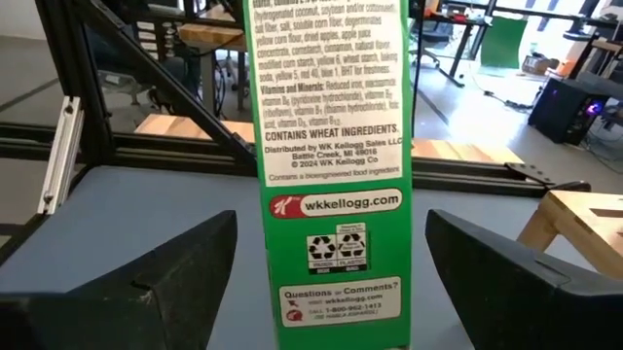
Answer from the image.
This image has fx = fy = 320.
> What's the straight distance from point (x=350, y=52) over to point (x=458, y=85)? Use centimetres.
Approximately 448.2 centimetres
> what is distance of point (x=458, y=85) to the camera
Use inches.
Approximately 157.5 inches
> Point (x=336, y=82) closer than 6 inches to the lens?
Yep
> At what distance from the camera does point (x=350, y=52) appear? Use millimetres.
Approximately 83 millimetres
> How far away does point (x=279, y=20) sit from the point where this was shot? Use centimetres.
Approximately 7.9 centimetres
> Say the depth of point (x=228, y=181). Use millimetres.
Approximately 476 millimetres
